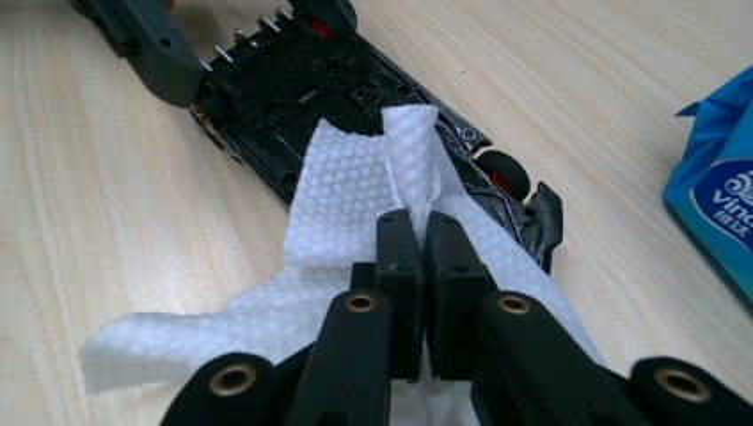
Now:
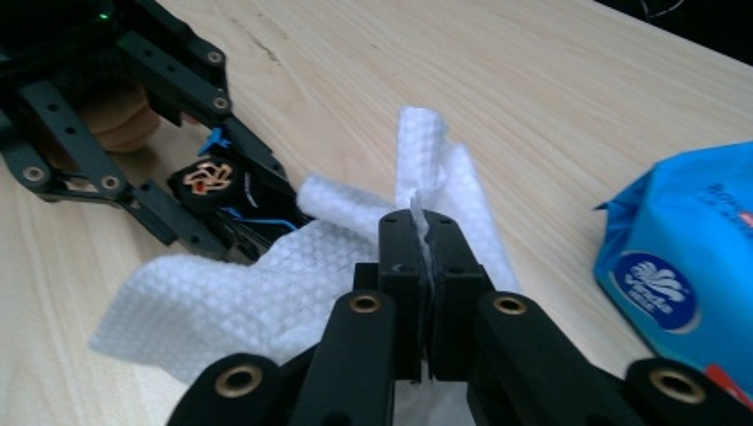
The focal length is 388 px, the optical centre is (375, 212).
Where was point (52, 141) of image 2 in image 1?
out of view
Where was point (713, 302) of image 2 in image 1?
out of view
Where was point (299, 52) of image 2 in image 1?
out of view
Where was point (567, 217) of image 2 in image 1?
[633, 134]
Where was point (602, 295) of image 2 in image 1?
[672, 222]
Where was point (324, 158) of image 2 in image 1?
hidden
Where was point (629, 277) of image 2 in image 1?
[719, 194]
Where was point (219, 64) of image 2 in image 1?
moved
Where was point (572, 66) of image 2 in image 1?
out of view
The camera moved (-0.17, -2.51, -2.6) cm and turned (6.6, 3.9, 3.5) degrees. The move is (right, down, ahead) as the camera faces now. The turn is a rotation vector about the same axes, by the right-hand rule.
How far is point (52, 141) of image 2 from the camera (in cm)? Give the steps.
Match in image 1: out of view, so can't triangulate
Depth by eye ≈ 14.3 cm
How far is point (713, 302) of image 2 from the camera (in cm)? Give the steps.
Match in image 1: out of view, so can't triangulate
Depth by eye ≈ 13.5 cm
